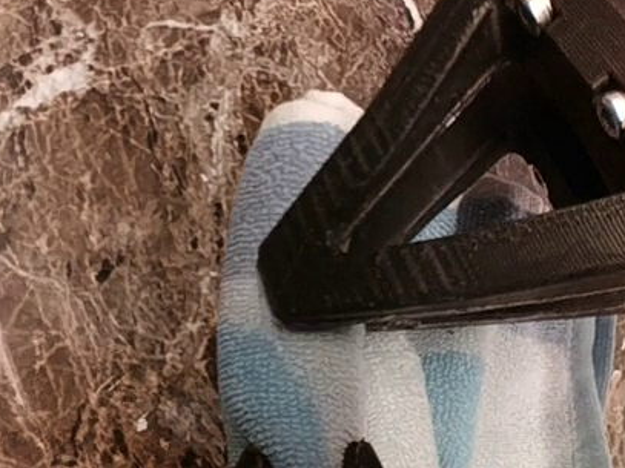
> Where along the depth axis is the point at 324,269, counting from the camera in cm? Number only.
8.9
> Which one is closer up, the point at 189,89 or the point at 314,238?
point at 314,238
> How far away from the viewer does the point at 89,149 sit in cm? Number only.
11.2
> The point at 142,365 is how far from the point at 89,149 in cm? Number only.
5.0
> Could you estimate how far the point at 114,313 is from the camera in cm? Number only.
10.9
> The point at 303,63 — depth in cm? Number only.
14.6
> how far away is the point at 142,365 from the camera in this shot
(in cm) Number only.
11.0
